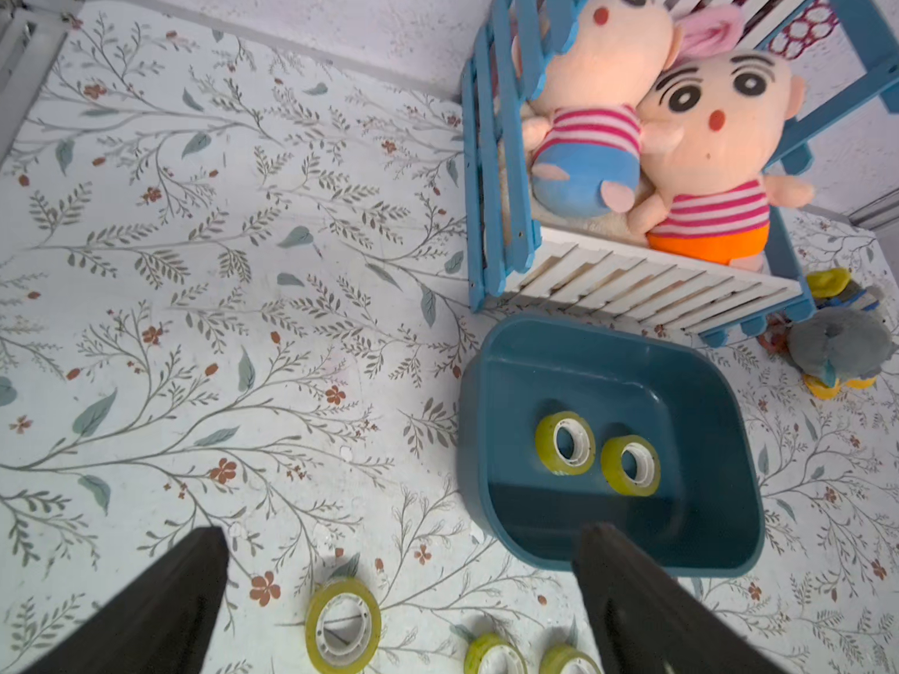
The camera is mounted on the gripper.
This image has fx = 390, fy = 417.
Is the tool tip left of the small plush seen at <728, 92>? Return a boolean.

True

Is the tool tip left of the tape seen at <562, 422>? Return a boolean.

True

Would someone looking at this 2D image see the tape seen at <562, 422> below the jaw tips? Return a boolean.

False.

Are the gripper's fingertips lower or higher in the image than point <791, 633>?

The gripper's fingertips are higher in the image.

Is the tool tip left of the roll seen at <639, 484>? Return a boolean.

True

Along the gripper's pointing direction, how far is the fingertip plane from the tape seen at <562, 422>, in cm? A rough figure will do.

About 20 cm, forward only.

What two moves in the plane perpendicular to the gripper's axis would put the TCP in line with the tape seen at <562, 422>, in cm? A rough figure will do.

Go 13 cm to the right and 13 cm down.

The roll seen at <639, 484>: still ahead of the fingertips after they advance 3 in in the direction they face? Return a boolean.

True

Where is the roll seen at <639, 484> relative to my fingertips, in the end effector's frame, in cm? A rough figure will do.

Using the gripper's own axes, the move from the fingertips to the roll seen at <639, 484> is 20 cm to the right, 18 cm down and 18 cm forward.

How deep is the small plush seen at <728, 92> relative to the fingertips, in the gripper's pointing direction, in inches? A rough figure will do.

About 11 in along the axis.

